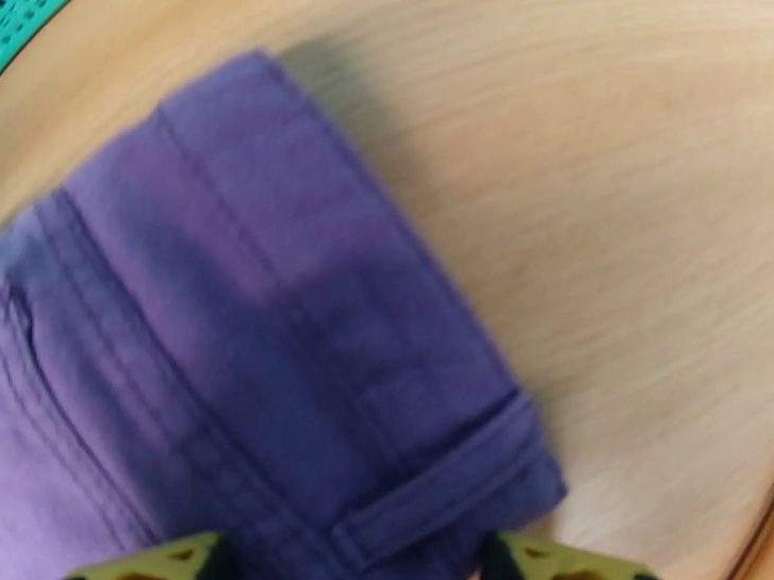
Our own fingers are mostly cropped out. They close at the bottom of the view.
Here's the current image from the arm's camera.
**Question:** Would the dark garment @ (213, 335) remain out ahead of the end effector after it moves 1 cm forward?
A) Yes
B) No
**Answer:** A) Yes

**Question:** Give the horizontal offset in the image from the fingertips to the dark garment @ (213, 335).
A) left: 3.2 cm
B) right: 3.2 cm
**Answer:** A) left: 3.2 cm

